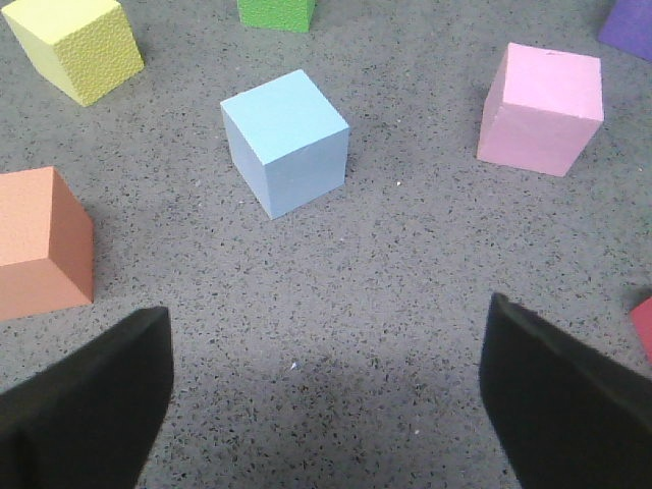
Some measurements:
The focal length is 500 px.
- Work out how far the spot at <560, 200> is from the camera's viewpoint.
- I'd say 35.3 centimeters.
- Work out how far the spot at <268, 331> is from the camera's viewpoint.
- I'd say 29.9 centimeters.
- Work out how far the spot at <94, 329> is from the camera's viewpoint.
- I'd say 29.8 centimeters.
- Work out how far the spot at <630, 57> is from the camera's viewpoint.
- I'd say 43.2 centimeters.
